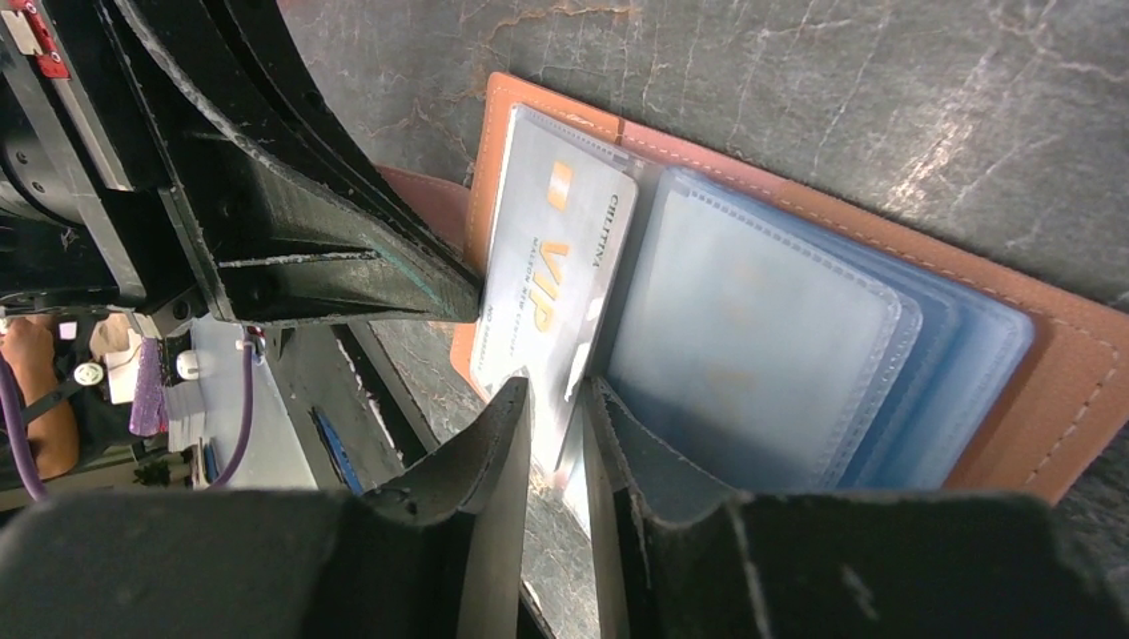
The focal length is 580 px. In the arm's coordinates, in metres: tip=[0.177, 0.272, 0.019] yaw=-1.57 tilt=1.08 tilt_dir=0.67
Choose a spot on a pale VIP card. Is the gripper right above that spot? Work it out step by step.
Pale VIP card: pixel (566, 193)
Spot straight below the gripper: (565, 386)
Gap right in the picture ≈ 0.003 m
Gap up in the picture ≈ 0.050 m
Picture right, in the arm's axes = (cos(yaw), sin(yaw)) = (cos(-1.57), sin(-1.57)) = (0.001, -1.000)
Picture up, in the arm's axes = (-sin(yaw), cos(yaw)) = (1.000, 0.001)
Move = gap right * picture right + gap up * picture up = 0.003 * (0.001, -1.000) + 0.050 * (1.000, 0.001) = (0.050, -0.003) m
Goal = tip + move = (0.177, 0.272) + (0.050, -0.003) = (0.227, 0.269) m
Length of the move = sqrt(0.050^2 + (-0.003)^2) = 0.050 m
Lined up (within 0.02 m)? 0.050 >= 0.02, so no
